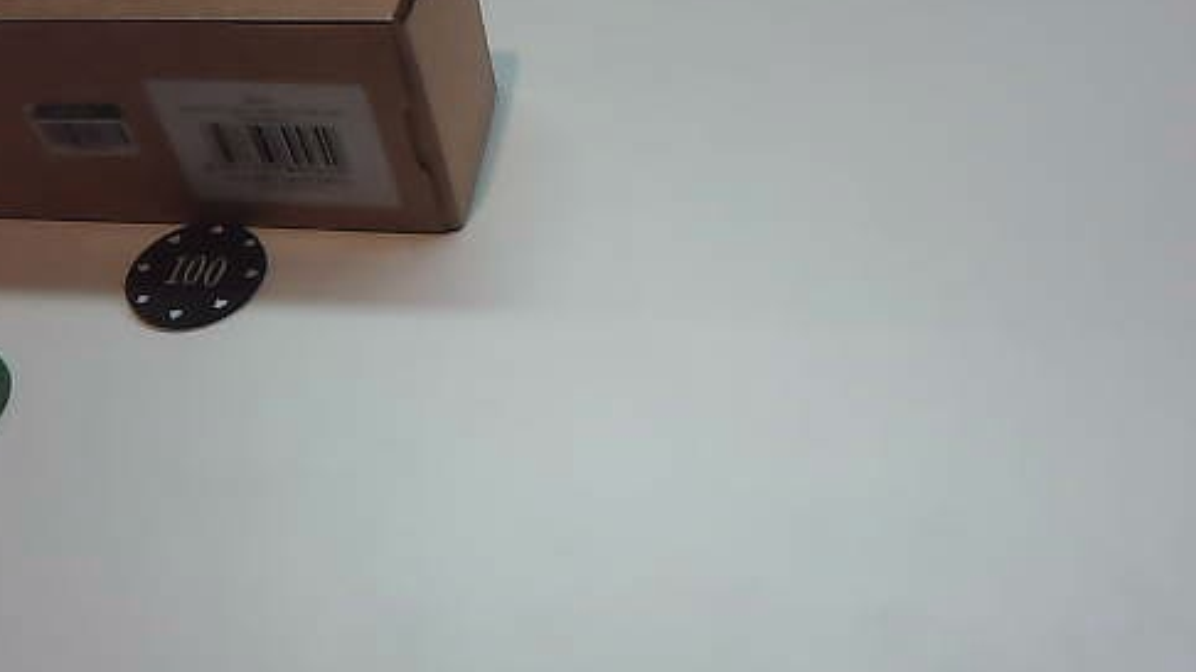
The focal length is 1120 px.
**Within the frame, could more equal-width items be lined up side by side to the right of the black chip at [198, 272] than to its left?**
Yes.

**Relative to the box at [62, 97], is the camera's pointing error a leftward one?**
No.

